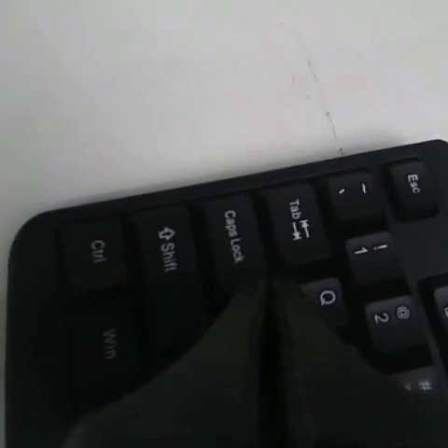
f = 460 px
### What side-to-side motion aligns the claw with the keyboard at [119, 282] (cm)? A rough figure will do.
4 cm to the left

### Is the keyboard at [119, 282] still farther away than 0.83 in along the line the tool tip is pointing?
no

